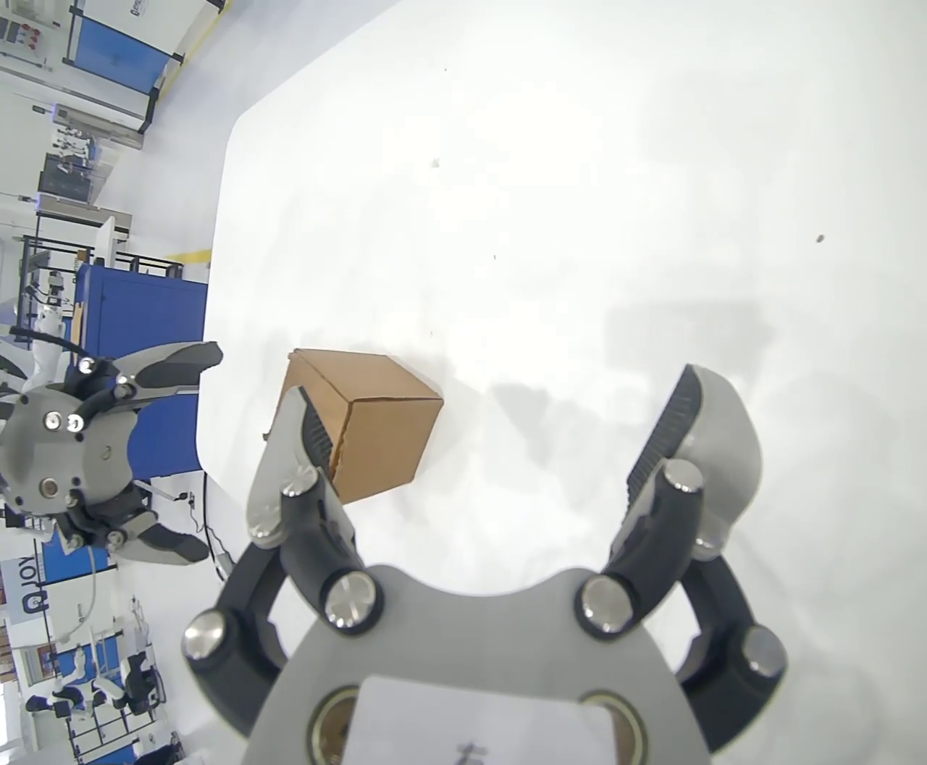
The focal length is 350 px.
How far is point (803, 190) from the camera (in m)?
0.153
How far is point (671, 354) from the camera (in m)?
0.182
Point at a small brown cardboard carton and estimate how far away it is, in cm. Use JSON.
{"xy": [378, 413], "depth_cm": 21.9}
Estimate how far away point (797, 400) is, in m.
0.153
